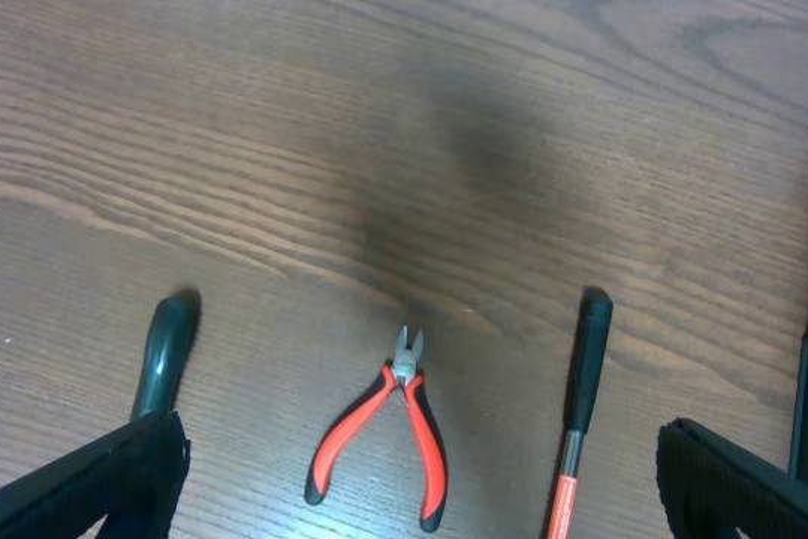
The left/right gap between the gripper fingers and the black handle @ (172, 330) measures 138 mm to the left.
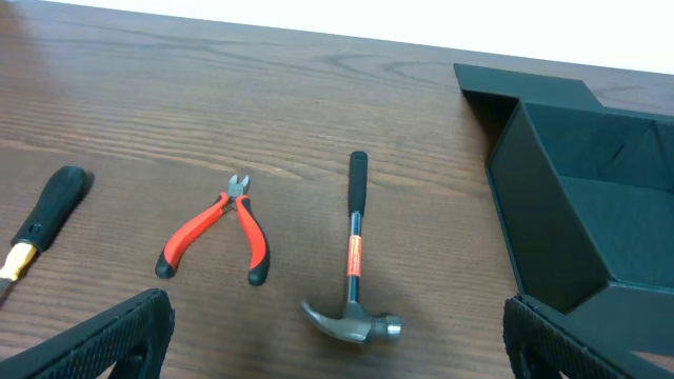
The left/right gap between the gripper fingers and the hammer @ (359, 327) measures 13 mm to the right.
